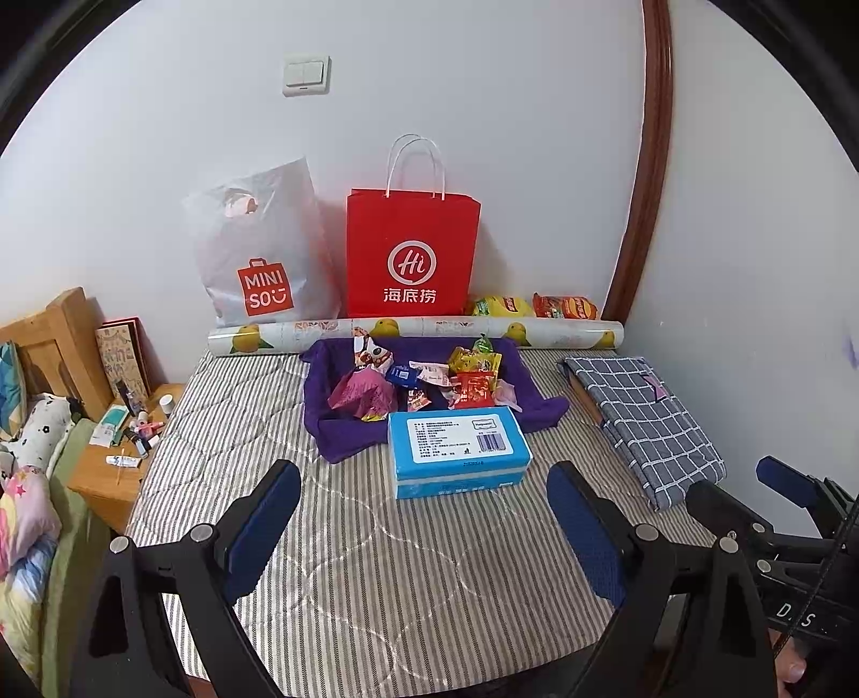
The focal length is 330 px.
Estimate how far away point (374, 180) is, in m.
0.558
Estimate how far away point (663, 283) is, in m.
0.639
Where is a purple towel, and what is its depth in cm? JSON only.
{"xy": [341, 435], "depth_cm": 39.2}
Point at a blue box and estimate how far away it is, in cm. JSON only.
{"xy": [445, 451], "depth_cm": 34.9}
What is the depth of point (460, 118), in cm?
50.3
